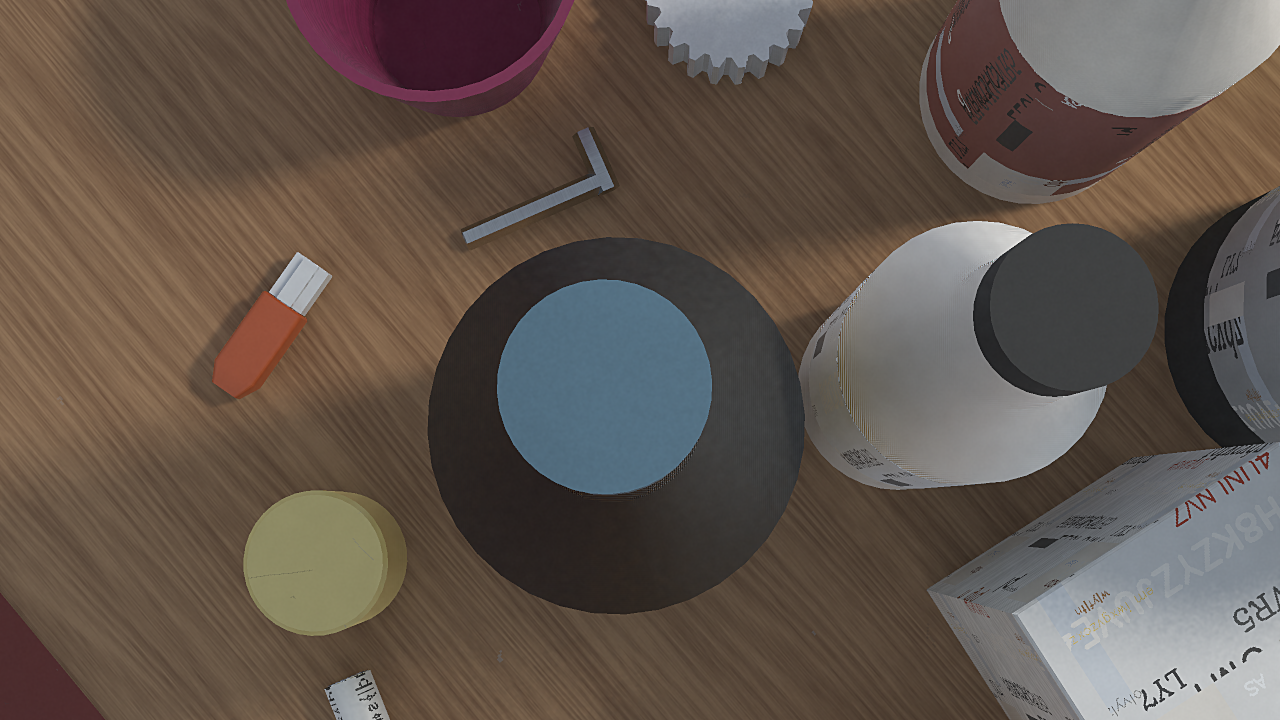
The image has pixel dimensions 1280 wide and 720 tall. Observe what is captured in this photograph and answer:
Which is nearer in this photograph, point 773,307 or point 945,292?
point 945,292

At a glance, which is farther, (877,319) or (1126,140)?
(1126,140)

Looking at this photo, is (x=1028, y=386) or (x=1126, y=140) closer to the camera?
(x=1028, y=386)

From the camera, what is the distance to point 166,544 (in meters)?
0.556

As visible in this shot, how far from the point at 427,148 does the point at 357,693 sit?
165mm

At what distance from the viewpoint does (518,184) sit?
0.565m

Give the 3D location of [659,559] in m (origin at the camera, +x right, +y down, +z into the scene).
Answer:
(0.004, 0.037, 0.347)

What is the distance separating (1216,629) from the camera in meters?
0.424

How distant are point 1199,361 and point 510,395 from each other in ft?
1.066

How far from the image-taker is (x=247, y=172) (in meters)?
0.565

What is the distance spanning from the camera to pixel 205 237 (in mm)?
564

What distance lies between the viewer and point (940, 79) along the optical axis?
52.8 centimetres

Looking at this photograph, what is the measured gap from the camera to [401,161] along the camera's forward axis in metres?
0.565

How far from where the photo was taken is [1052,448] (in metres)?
0.411

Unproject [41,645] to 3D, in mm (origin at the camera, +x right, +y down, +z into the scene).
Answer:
(-371, 177, 1149)

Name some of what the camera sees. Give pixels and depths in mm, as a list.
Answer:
- bottle [975,353]: 354 mm

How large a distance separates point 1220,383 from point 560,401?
1.025 feet

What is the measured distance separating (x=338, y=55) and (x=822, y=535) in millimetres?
200
